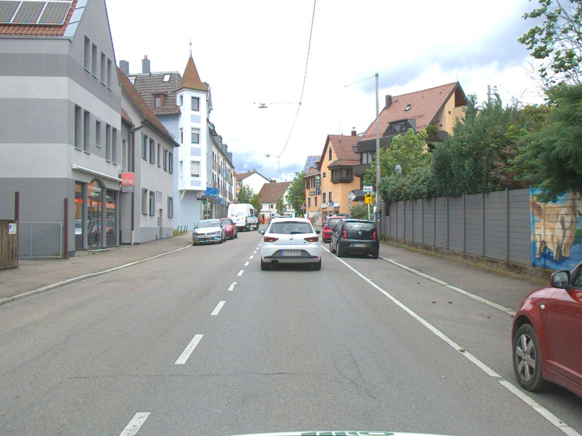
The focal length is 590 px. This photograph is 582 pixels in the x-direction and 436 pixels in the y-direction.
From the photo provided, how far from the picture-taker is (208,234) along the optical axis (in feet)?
113

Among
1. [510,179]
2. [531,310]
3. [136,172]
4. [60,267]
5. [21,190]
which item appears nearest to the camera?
[531,310]

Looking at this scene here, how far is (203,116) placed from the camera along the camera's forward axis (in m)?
57.9

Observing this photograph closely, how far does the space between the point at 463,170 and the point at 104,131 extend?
55.6ft

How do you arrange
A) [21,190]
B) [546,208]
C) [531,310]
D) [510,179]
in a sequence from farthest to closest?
[21,190]
[510,179]
[546,208]
[531,310]

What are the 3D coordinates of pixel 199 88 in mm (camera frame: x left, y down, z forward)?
(8876, -12071, 57773)

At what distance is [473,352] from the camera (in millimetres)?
6820

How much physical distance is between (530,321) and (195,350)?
369 cm

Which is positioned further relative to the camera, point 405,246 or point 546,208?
point 405,246

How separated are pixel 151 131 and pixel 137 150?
2917 millimetres

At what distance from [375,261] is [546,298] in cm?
1580

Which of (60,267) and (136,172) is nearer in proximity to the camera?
(60,267)

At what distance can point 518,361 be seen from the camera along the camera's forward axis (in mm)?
6177

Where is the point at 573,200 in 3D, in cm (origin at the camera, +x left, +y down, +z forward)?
(-591, -34, 1202)

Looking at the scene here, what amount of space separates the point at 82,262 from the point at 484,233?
45.5ft

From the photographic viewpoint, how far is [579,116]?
289 inches

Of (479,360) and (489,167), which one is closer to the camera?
(479,360)

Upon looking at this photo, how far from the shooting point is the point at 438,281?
580 inches

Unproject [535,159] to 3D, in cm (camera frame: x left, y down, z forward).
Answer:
(-461, -105, 1089)

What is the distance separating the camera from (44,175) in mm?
22795

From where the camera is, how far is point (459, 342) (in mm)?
7353

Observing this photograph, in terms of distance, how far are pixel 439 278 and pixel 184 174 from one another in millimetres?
44421

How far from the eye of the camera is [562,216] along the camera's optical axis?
41.2 ft
